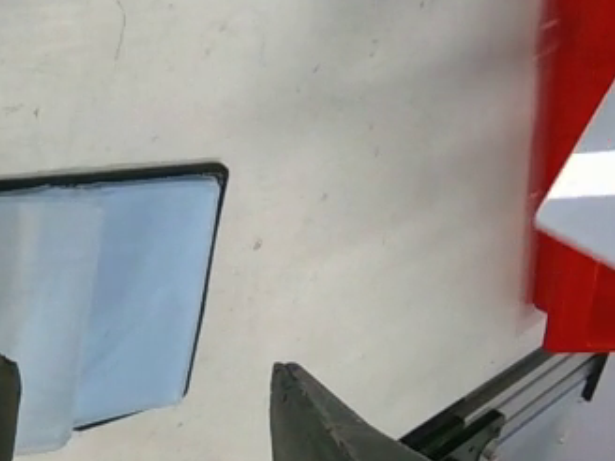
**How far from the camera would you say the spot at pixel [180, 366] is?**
12.8 inches

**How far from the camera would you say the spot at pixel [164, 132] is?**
11.3 inches

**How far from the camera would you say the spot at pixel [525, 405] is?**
29.3 inches

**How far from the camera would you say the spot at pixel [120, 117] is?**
10.6 inches

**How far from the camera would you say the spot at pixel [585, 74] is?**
18.8 inches

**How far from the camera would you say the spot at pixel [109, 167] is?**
10.8 inches

